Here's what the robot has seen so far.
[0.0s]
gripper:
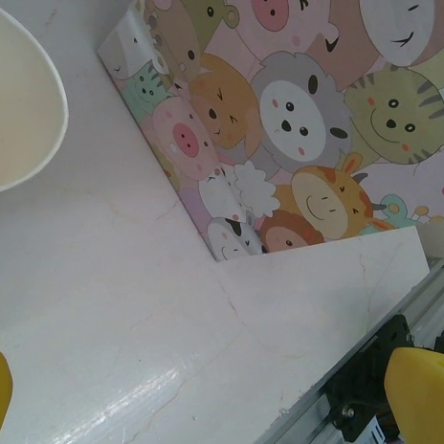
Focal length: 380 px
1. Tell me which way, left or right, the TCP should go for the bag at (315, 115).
Pretty sure it's right.
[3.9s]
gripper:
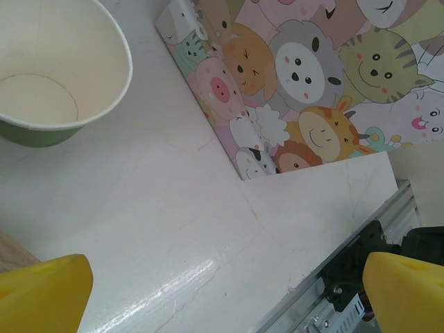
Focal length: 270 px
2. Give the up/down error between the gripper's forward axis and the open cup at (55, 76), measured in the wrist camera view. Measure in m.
The open cup at (55, 76) is 0.042 m up.
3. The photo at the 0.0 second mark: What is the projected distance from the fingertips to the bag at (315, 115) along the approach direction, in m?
0.154 m or so.
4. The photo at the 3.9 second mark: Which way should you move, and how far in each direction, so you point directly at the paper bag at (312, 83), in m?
It needs 0.069 m to the right and 0.037 m up.
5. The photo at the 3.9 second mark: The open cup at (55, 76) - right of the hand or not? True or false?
false
